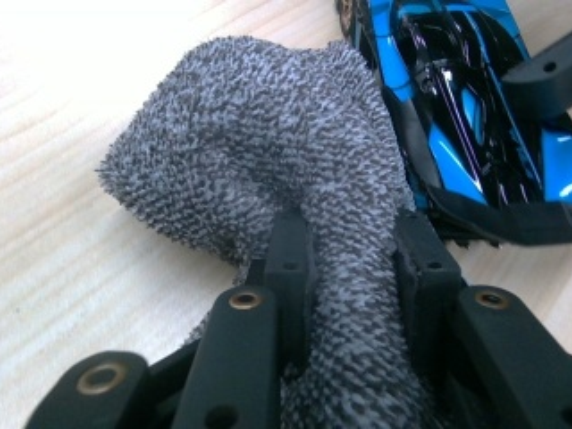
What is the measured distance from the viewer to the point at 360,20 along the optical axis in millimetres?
147

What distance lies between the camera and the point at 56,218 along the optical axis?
0.127 metres

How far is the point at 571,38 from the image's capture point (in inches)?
3.86

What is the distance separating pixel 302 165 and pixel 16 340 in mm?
94

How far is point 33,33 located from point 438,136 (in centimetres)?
16.3

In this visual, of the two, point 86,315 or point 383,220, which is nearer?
point 383,220

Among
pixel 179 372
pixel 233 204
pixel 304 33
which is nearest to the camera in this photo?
pixel 179 372

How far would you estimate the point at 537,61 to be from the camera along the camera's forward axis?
4.00 inches

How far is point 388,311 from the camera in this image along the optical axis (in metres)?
0.072

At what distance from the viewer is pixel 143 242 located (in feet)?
0.413

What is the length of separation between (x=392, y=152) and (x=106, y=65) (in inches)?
4.94

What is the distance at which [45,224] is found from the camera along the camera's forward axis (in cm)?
12.6

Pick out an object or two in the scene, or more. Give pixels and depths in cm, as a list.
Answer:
- bunched grey cloth (270, 152): 8.6 cm
- glossy blue-and-black toy car (485, 115): 11.8 cm
- pale wooden desk (20, 179): 13.3 cm

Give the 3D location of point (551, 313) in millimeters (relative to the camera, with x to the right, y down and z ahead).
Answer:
(89, 33, 124)

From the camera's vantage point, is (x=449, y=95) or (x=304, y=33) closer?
(x=449, y=95)

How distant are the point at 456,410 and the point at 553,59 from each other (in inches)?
3.69

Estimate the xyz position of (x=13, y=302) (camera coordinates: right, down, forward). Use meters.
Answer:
(-0.078, 0.025, 0.115)

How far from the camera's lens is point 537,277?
0.129m
